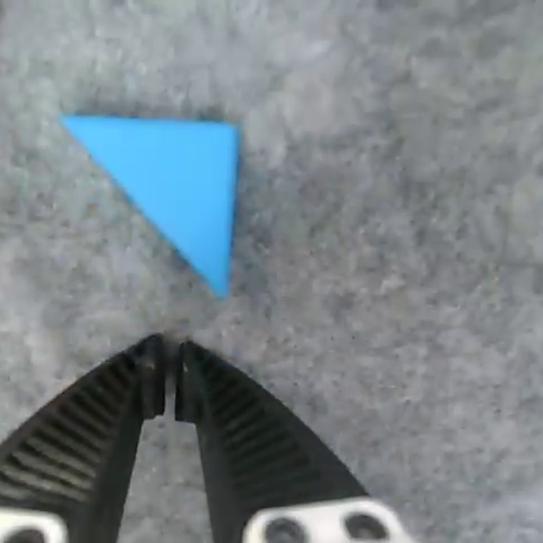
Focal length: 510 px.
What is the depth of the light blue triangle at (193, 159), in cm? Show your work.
Physical size: about 2.4 cm
Edge pixels: (140, 209), (233, 124)
Size in the image = sqrt((233 - 140)^2 + (209 - 124)^2) = 126 px
Distance = focal length * physical size / size in the image = 510 * 2.4 / 126 = 9.7 cm
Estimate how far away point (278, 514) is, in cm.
7.5
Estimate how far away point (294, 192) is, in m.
0.109
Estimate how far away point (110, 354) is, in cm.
11.8
